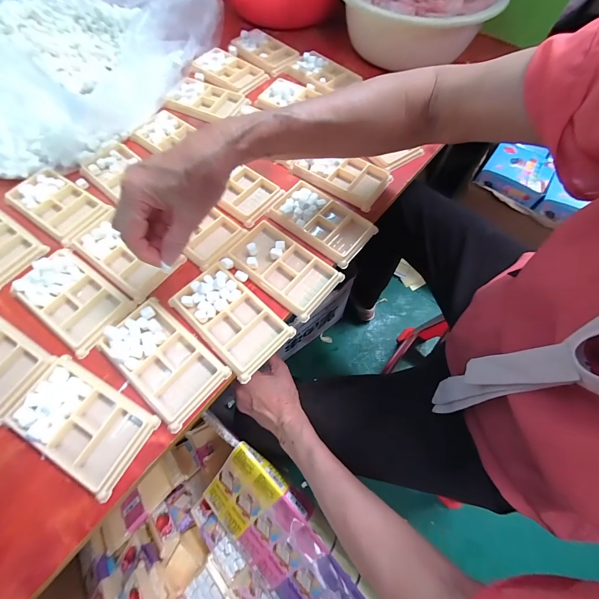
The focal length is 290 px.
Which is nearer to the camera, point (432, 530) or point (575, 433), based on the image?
point (575, 433)

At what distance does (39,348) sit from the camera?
1.055 ft

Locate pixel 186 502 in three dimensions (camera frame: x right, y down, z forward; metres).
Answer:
(-0.202, 0.363, 0.519)

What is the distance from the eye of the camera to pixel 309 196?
408mm

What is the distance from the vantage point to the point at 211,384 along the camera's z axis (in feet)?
1.000

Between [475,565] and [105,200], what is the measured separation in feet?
3.099

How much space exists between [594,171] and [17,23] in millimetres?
829

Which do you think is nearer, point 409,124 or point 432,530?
point 409,124

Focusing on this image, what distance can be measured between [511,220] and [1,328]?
1.127 metres

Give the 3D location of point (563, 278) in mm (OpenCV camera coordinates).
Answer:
(204, -16, 224)

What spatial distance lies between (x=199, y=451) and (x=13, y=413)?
33.2cm

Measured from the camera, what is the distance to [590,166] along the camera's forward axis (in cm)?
21.7

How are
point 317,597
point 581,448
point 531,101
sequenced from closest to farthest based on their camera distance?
point 581,448 → point 531,101 → point 317,597

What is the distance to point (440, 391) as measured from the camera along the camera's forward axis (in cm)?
38.3

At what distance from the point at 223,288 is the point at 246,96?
38.5cm

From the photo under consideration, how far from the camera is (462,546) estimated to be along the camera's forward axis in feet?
2.004

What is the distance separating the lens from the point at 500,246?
527 millimetres

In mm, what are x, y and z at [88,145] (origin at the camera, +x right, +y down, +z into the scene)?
(-317, -232, 436)

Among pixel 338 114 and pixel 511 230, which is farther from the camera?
pixel 511 230

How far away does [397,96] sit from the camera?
29.1cm

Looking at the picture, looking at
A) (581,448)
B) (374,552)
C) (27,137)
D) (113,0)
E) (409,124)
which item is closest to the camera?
(581,448)

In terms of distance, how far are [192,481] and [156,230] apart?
48.7cm

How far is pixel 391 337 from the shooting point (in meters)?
1.024
